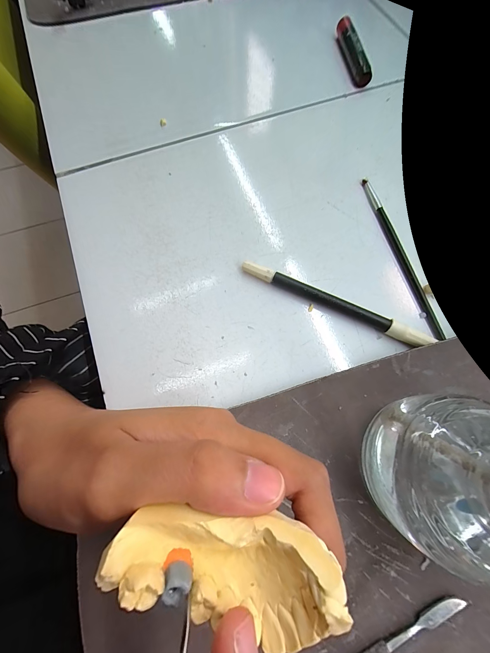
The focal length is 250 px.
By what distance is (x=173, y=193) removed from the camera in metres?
0.21

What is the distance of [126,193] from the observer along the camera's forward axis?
216 mm

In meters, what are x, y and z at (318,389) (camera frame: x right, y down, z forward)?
(0.046, 0.039, 0.156)

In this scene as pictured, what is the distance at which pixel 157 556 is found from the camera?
7.2cm

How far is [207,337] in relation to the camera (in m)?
0.17

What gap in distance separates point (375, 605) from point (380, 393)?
0.11 meters

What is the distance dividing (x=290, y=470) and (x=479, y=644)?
14.9cm

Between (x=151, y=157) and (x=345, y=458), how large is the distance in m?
0.28

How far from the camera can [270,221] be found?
20.2 centimetres

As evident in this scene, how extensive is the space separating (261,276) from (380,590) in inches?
7.39

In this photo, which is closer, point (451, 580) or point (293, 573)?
point (293, 573)

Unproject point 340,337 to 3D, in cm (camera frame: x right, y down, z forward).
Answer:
(6.6, 0.8, 17.3)

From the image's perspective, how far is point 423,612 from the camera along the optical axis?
125mm

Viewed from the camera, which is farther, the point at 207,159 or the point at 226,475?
the point at 207,159

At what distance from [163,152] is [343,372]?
239mm

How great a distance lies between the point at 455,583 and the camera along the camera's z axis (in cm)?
13.0

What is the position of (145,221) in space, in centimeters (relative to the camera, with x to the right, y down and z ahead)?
(-8.1, -8.6, 20.5)

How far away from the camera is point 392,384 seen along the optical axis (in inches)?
6.25

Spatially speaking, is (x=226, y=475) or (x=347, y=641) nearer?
(x=226, y=475)

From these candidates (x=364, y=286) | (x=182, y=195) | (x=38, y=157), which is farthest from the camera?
(x=38, y=157)

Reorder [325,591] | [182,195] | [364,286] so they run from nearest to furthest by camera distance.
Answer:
[325,591], [364,286], [182,195]

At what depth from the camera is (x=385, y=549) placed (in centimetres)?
13.4

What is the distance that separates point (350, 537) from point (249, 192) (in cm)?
24.4
